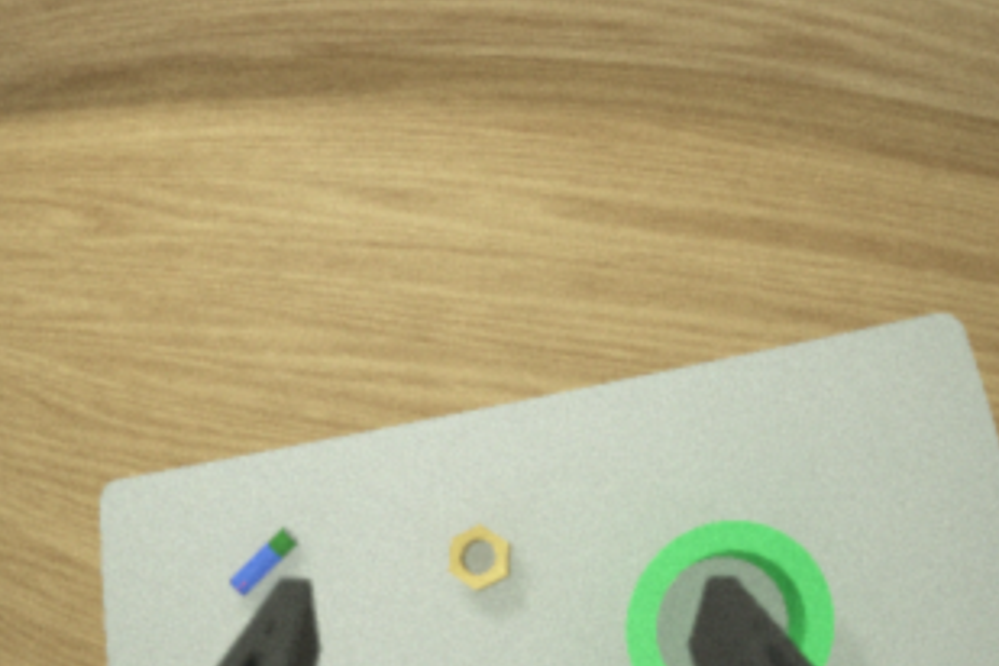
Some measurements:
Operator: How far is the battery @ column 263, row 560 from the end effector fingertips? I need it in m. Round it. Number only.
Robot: 0.35
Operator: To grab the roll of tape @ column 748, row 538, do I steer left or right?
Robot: right
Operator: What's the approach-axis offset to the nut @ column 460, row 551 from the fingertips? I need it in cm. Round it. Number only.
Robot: 24
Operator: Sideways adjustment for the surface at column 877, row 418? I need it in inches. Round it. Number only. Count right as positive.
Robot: +9
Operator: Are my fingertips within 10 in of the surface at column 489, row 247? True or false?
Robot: false
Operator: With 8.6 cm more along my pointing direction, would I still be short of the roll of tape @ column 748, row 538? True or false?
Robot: true
